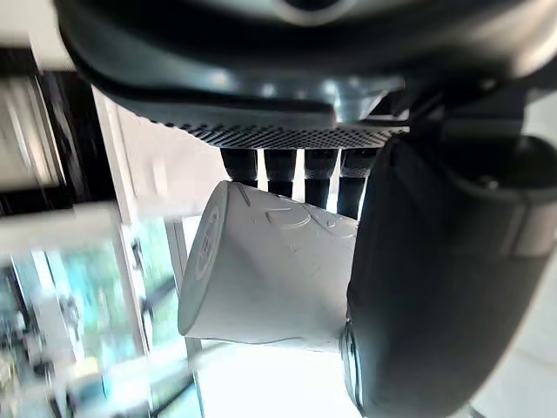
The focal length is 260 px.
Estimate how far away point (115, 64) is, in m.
0.045
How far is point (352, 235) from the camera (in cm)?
10.2
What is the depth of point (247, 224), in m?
0.089
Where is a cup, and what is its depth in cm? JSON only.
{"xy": [261, 270], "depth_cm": 8.5}
